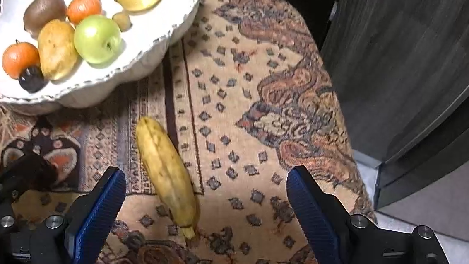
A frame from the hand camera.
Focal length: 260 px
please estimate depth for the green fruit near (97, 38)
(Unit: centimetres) 22.1
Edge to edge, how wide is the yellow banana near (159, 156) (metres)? 0.024
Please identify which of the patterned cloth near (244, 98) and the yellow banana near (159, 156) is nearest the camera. yellow banana
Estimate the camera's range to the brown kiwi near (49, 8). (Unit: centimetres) 25.7
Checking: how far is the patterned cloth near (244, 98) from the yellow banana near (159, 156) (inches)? 3.8
